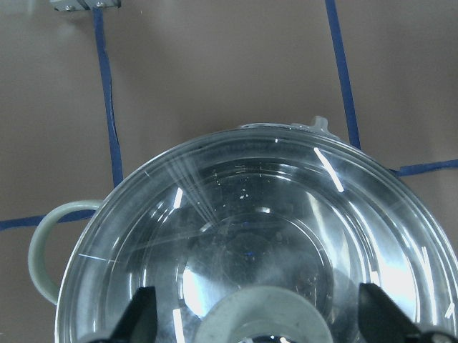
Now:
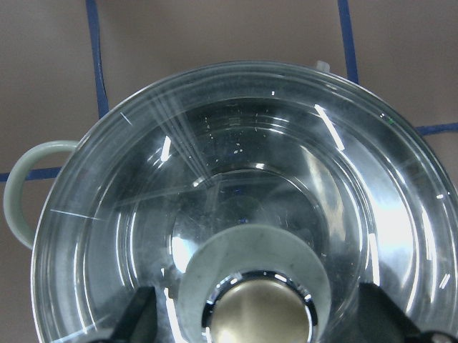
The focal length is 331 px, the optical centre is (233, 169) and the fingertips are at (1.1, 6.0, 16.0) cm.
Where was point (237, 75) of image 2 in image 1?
[242, 139]
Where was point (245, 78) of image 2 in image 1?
[249, 142]
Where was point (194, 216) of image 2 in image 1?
[203, 260]
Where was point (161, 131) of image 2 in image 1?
[175, 185]
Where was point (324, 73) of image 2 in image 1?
[322, 137]
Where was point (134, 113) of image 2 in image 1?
[153, 172]
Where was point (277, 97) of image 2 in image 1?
[280, 157]
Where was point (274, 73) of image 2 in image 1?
[276, 138]
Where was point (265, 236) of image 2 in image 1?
[272, 297]
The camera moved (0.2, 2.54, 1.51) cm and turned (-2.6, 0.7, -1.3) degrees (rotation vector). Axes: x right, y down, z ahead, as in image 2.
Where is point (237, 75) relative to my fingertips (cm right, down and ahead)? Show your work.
In image 1: (242, 139)
Lens distortion: small
With the camera's turn undone = (242, 139) rotated by (2.6, -0.7, 1.3) degrees = (239, 124)
Parallax in y = 124 - 75 = 49 px
Pixels from centre = 124 - 169 = -45 px
Depth = (focal length * move down - pixels from centre * move ahead) / parallax = (331 * 2.54 - (-45) * 1.51) / 49 = (840.74 - (-67.95)) / 49 = 908.69 / 49 = 18.5 cm
Right of the camera = (x - centre x) * depth / focal length = (237 - 233) * 18.5 / 331 = 0.2 cm
Down from the camera = (y - centre y) * depth / focal length = (75 - 169) * 18.5 / 331 = -5.3 cm
From the fingertips = (right, down, depth) - fingertips = (0.2, -5.3, 18.5) - (1.1, 6.0, 16.0) = (-0.9, -11.3, 2.5) cm
Between the fingers? no
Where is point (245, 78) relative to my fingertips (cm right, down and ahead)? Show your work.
In image 1: (249, 142)
Lens distortion: small
With the camera's turn undone = (249, 142) rotated by (2.6, -0.7, 1.3) degrees = (246, 127)
Parallax in y = 127 - 78 = 49 px
Pixels from centre = 127 - 169 = -42 px
Depth = (focal length * move down - pixels from centre * move ahead) / parallax = (331 * 2.54 - (-42) * 1.51) / 49 = (840.74 - (-63.42)) / 49 = 904.16 / 49 = 18.5 cm
Right of the camera = (x - centre x) * depth / focal length = (245 - 233) * 18.5 / 331 = 0.7 cm
Down from the camera = (y - centre y) * depth / focal length = (78 - 169) * 18.5 / 331 = -5.1 cm
From the fingertips = (right, down, depth) - fingertips = (0.7, -5.1, 18.5) - (1.1, 6.0, 16.0) = (-0.4, -11.1, 2.5) cm
Between the fingers? no
